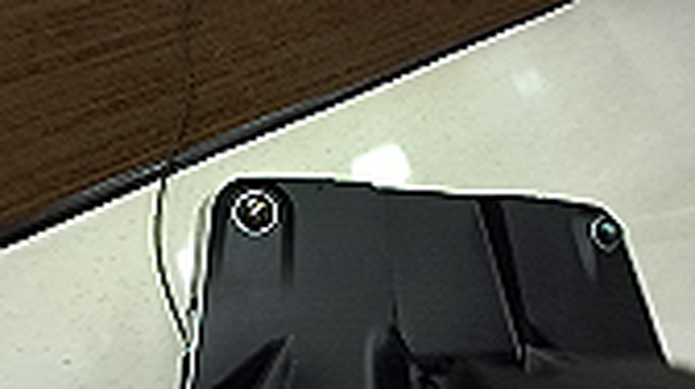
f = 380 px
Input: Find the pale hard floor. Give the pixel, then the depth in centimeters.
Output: column 519, row 113, 103.6cm
